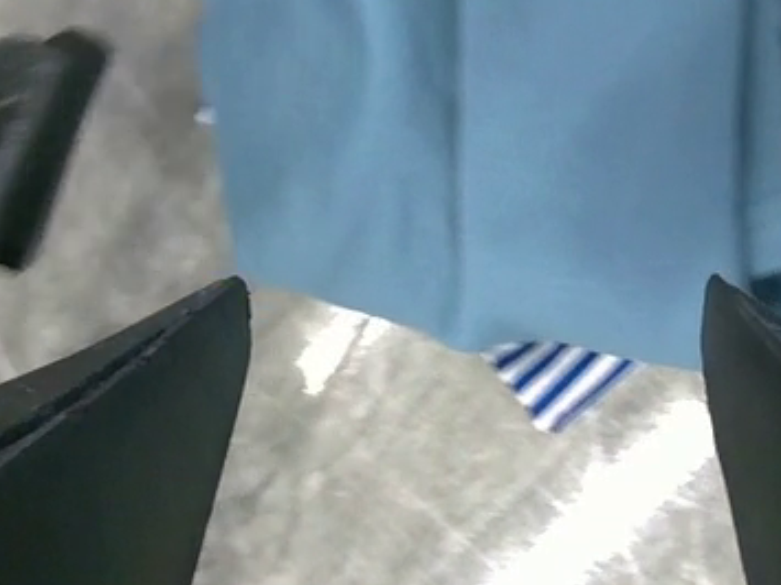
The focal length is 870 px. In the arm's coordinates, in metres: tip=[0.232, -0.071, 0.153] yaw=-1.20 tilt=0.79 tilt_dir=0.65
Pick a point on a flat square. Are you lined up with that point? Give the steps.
Flat square: at (485, 47)
Spot straight below the gripper: (578, 222)
Offset right in the image ≈ -0.028 m
Offset up in the image ≈ 0.049 m
Image right, in the arm's axes = (cos(yaw), sin(yaw)) = (cos(-1.20), sin(-1.20)) = (0.362, -0.932)
Image up, in the arm's axes = (-sin(yaw), cos(yaw)) = (0.932, 0.362)
Move = offset right × image right + offset up × image up = -0.028 × (0.362, -0.932) + 0.049 × (0.932, 0.362) = (0.036, 0.044) m
New position = tip + move = (0.232, -0.071) + (0.036, 0.044) = (0.268, -0.027) m
Length of the move = √(0.036² + 0.044²) = 0.057 m
Lined up (within 0.02 m)? 0.057 ≥ 0.02, so no
